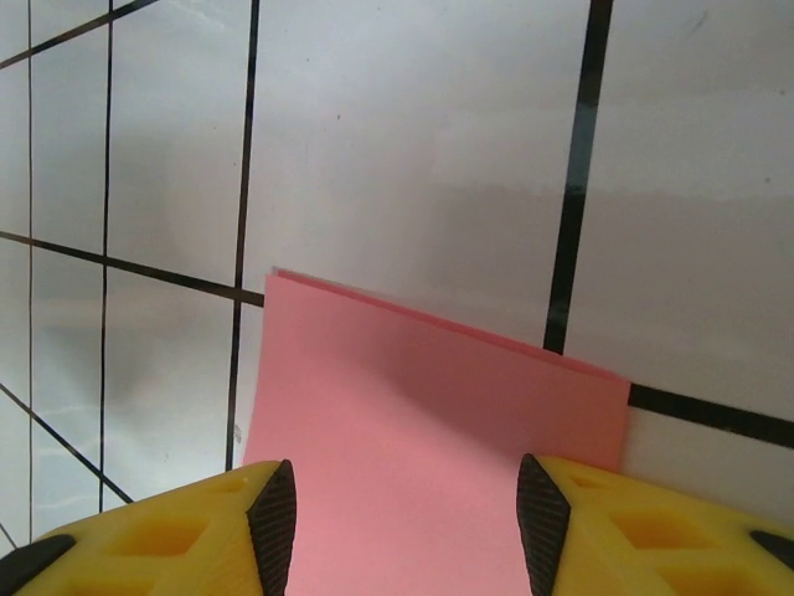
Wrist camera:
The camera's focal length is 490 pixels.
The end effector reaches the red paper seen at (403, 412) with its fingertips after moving 0.1 cm left, 0.0 cm up and 2.1 cm forward.
